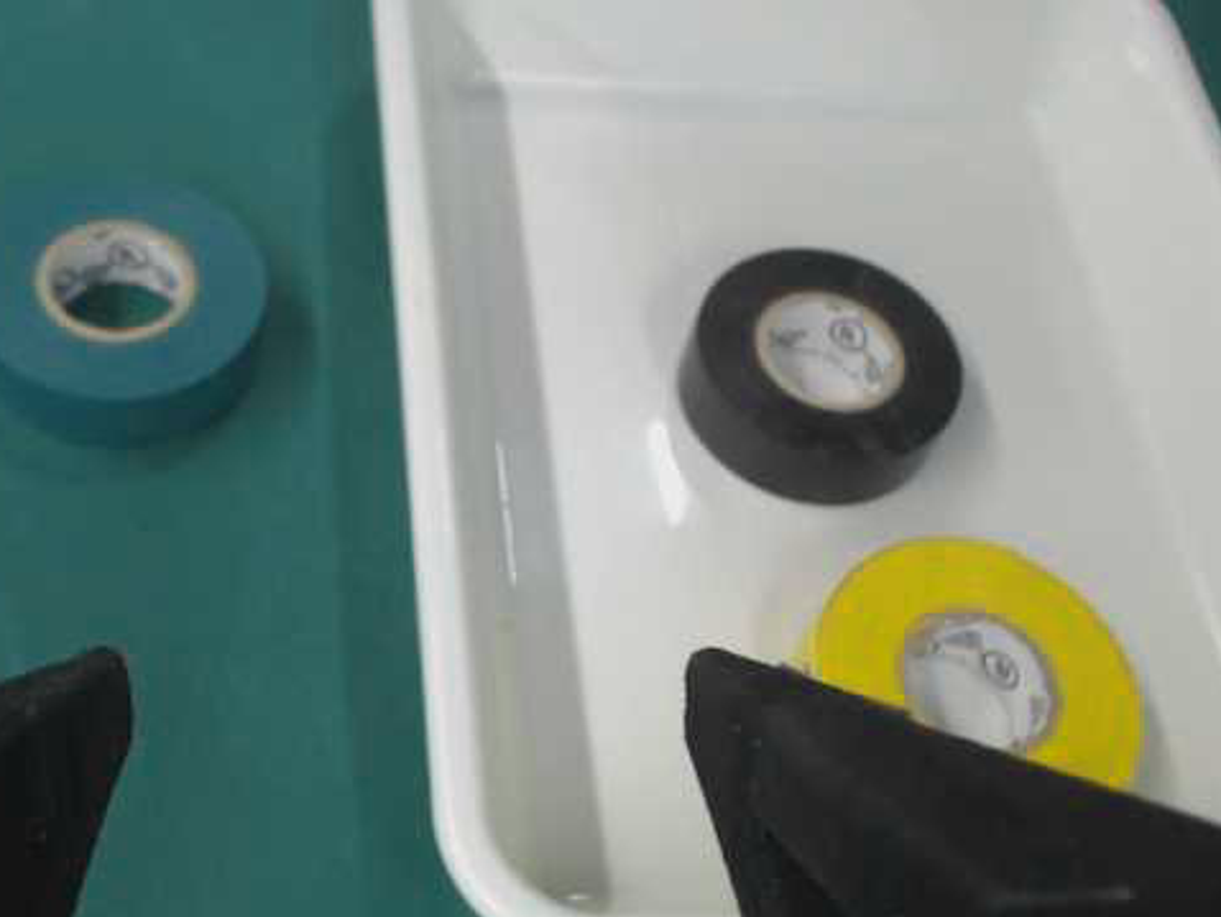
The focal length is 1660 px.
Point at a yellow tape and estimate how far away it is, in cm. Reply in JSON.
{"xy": [910, 606], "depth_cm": 36.5}
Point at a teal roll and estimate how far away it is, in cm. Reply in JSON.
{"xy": [151, 381], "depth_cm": 37.3}
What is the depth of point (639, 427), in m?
0.404
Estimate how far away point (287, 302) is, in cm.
41.1
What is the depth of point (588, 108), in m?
0.456
